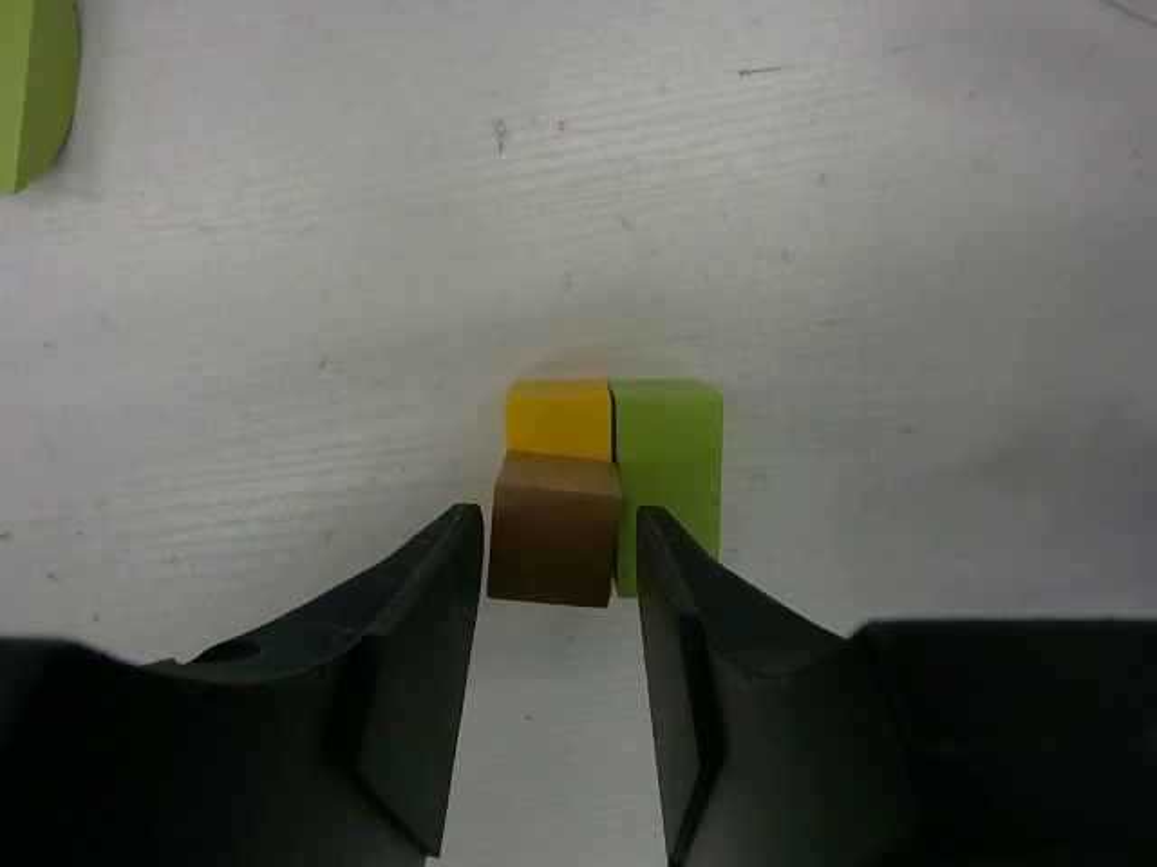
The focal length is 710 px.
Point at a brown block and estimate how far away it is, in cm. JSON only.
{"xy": [555, 504], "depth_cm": 14.1}
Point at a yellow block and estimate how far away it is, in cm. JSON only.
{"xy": [555, 416], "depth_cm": 16.2}
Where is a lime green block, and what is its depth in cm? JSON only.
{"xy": [669, 419], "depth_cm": 16.0}
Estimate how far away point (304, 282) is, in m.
0.175
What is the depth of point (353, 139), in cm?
16.7
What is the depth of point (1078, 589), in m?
0.198
